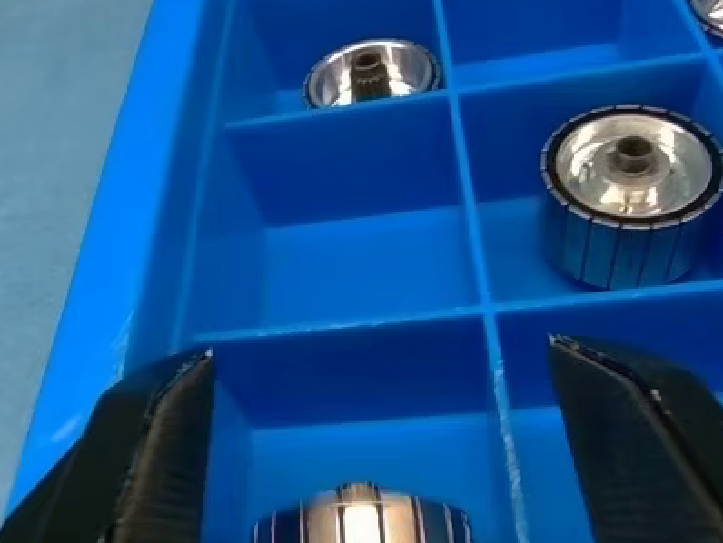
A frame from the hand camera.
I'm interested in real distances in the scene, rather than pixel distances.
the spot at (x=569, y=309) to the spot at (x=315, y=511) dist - 5.5 cm
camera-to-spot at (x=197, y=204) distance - 14.7 cm
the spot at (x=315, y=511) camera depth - 11.6 cm
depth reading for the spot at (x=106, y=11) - 28.6 cm
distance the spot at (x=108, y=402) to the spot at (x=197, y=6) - 12.1 cm
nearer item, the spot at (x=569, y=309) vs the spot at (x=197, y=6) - the spot at (x=569, y=309)
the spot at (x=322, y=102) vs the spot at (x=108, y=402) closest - the spot at (x=108, y=402)
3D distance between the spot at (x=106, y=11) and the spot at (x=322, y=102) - 15.0 cm
